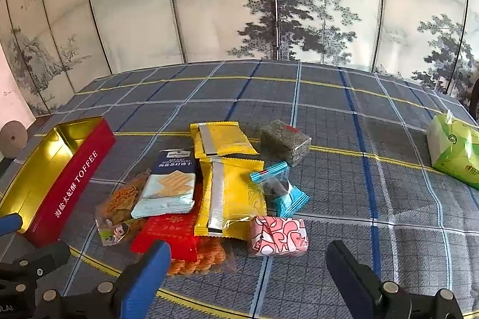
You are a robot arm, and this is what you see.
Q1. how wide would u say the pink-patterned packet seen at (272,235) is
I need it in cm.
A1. About 3.2 centimeters

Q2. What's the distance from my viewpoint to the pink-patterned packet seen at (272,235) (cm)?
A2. About 17.0 centimeters

